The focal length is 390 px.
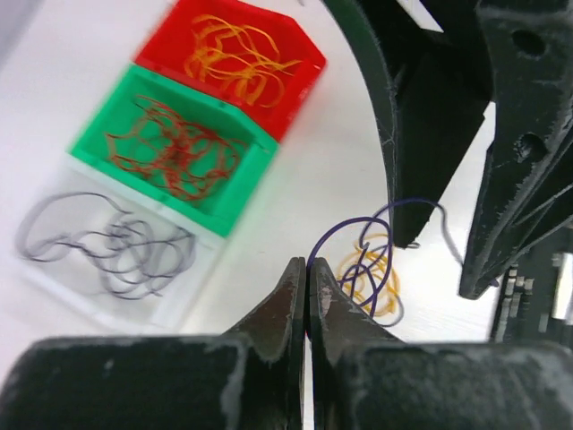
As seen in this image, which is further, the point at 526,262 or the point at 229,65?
the point at 229,65

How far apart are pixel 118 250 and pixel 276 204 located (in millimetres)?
188

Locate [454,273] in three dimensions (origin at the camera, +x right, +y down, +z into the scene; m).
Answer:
(0.177, 0.062, 0.395)

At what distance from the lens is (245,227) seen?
446mm

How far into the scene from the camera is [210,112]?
42.1cm

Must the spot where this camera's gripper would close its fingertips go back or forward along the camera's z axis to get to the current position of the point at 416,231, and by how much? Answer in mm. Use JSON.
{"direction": "forward", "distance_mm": 30}

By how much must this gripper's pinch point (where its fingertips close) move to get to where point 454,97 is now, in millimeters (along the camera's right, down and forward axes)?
(58, -66, 1)

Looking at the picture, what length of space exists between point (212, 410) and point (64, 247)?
0.48 metres

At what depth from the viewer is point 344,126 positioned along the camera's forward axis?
1.514 ft

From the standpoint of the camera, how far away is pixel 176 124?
18.50 inches

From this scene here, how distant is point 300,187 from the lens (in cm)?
44.9

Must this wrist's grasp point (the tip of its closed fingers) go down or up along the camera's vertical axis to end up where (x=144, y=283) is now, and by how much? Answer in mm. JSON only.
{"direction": "down", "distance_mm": 57}

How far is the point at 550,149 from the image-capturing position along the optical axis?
0.10 m

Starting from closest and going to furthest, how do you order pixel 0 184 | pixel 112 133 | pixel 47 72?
pixel 112 133 → pixel 0 184 → pixel 47 72

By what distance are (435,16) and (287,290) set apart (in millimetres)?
99

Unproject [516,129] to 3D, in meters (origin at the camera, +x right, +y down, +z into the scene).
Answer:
(0.062, -0.023, 0.099)

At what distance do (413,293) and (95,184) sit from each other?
1.177ft

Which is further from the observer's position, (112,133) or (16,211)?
(16,211)

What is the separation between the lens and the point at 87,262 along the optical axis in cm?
45.8

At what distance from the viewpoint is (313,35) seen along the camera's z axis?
0.50 m

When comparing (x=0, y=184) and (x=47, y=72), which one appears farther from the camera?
(x=47, y=72)

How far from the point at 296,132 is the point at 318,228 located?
0.12 m

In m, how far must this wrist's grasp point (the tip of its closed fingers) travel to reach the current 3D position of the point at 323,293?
0.05

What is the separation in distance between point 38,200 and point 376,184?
353 mm

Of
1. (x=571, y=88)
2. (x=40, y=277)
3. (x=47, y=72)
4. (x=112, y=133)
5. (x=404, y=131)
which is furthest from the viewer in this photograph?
(x=47, y=72)

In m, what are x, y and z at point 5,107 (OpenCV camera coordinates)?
(-0.379, -0.146, 0.549)

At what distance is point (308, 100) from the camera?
47.9 cm
